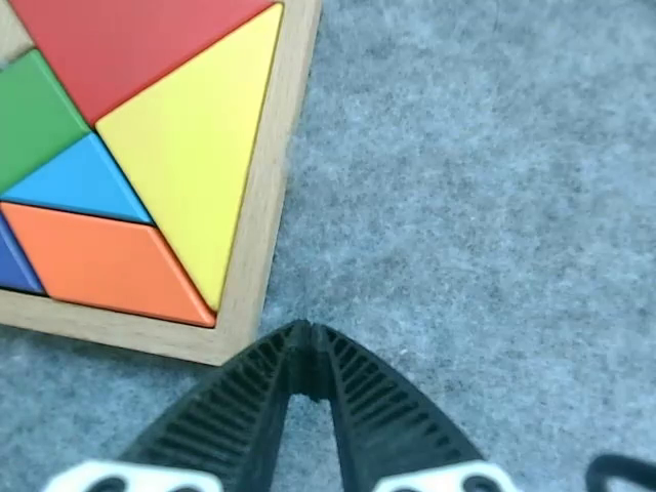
Q1. What distance separates the spot at <583, 124> from the camera?
A1. 14.0 centimetres.

Q2. What distance separates the spot at <291, 199> from the camera?
A2. 14.1 centimetres.

Q3. What distance separates the spot at <127, 66> from the camera?
A3. 14.0 centimetres.

Q4. What distance separates the spot at <155, 240> from the camera?
A4. 13.2 centimetres.

Q5. What distance separates the spot at <558, 311> from the camera?
A5. 13.4 centimetres.

Q6. What distance separates the spot at <28, 175> from the camera?
A6. 13.7 centimetres.

